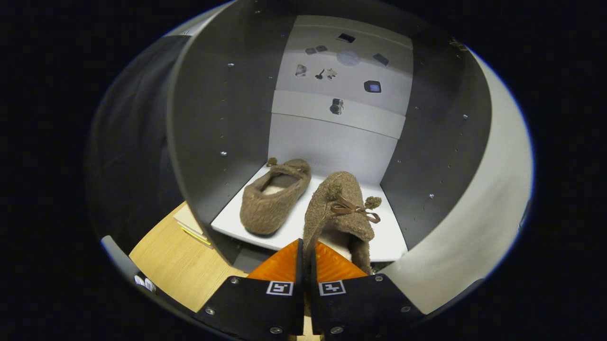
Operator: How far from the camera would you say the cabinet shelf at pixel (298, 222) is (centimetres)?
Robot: 24.7 centimetres
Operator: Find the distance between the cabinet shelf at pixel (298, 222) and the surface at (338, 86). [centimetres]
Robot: 35.3 centimetres
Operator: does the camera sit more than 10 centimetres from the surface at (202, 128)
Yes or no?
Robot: yes
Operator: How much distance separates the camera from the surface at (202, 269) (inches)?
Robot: 12.9 inches
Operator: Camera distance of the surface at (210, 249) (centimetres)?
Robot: 41.3 centimetres
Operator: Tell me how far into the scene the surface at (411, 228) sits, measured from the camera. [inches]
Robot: 9.0 inches
